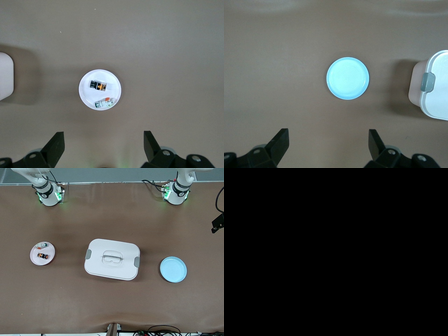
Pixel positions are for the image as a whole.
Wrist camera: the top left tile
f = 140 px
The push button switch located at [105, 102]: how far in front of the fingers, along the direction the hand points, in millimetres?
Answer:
Around 419 millimetres to go.
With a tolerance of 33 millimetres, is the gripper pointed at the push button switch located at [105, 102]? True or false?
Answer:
False
